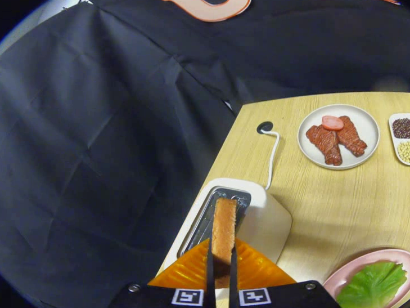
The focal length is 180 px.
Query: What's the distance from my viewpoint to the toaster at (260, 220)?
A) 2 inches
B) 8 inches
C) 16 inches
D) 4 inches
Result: B
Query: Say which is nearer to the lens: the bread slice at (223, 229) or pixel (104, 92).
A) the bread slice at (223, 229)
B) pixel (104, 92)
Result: A
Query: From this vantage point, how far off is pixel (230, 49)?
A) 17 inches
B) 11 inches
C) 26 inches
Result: C
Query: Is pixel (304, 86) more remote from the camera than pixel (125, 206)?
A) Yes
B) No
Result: B
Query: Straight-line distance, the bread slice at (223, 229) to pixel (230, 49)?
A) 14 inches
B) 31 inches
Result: B
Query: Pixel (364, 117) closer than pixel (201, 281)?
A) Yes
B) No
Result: B
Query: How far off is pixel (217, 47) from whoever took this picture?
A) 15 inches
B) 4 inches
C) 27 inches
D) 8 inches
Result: C
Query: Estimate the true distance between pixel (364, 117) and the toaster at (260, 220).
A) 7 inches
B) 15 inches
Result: B
